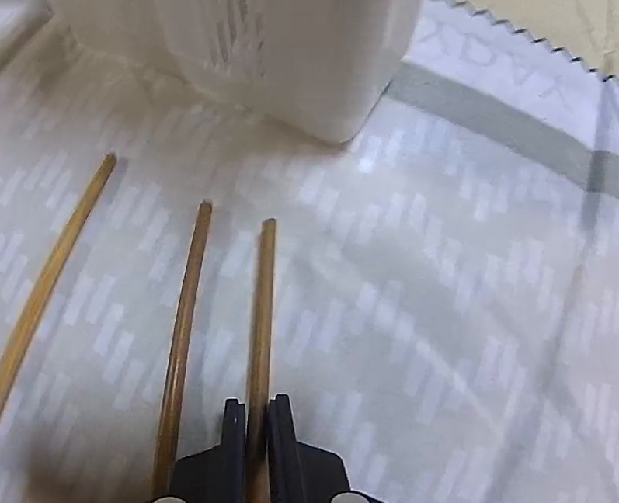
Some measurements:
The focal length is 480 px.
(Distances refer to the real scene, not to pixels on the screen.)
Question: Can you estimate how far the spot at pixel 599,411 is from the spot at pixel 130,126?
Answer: 19.2cm.

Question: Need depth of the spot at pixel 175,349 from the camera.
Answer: 13.5cm.

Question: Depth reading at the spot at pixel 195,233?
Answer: 14.8cm.

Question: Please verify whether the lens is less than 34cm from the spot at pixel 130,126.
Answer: Yes.

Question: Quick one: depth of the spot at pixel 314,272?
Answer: 14.5cm.

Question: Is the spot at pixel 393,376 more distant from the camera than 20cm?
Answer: No.

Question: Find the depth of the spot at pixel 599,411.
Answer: 13.2cm.

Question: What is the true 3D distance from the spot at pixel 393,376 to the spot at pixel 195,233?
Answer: 7.5cm.

